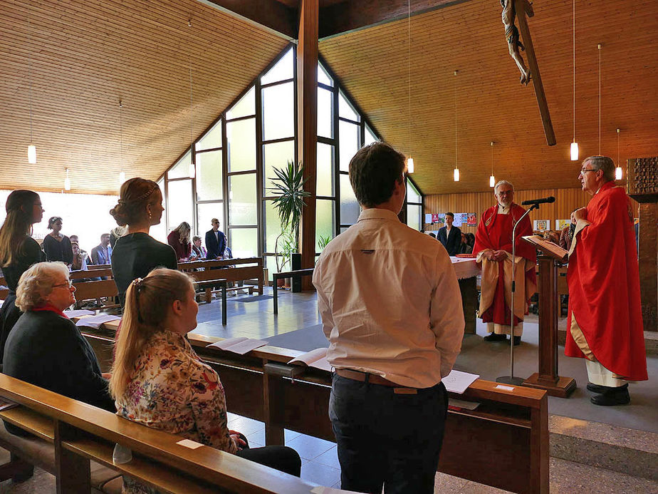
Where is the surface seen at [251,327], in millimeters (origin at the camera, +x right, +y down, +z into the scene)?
(-903, 932, 5766)

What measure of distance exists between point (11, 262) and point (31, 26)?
18.4 ft

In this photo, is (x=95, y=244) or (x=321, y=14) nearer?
(x=321, y=14)

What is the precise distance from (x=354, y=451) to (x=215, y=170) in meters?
10.4

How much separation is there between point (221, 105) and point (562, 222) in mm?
8120

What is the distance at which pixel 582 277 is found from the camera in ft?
10.0

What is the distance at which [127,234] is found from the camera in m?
2.02

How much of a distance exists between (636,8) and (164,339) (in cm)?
789

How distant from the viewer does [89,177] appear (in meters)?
10.4

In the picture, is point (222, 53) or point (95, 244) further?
point (95, 244)

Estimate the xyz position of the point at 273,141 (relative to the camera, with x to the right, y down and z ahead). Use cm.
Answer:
(-112, -214, 1012)

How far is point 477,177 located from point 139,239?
10.9 meters

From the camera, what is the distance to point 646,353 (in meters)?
3.99

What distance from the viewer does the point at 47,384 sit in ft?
6.40

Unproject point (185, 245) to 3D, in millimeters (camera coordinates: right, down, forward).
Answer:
(-2037, -20, 7066)

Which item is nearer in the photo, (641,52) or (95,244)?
(641,52)

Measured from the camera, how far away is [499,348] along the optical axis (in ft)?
14.4

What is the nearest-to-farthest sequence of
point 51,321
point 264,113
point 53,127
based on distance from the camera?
point 51,321 < point 53,127 < point 264,113

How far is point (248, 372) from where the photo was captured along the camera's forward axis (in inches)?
96.3

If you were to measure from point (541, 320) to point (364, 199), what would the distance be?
2249 mm

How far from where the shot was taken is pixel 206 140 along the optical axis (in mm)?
11211

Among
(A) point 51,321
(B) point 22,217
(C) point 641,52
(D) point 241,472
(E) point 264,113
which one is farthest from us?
(E) point 264,113

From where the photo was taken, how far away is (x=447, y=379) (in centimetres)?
174
